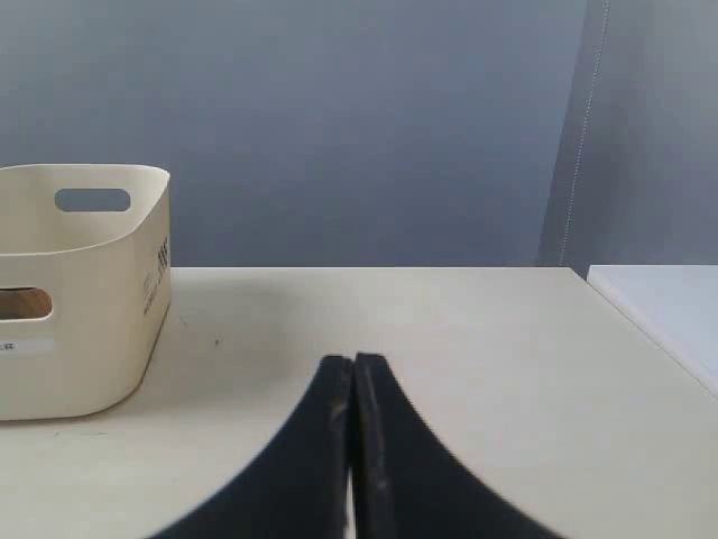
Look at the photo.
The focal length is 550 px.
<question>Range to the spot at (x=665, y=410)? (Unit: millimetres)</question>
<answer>465 mm.</answer>
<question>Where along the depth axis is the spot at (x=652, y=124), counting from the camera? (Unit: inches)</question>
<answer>32.7 in.</answer>
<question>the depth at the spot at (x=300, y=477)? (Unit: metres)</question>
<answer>0.072 m.</answer>
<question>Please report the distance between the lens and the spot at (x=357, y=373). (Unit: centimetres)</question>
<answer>10.5 cm.</answer>
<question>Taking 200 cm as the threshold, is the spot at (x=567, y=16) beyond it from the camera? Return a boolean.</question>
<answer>False</answer>
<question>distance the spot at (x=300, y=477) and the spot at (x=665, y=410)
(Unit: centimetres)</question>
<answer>48.5 cm.</answer>
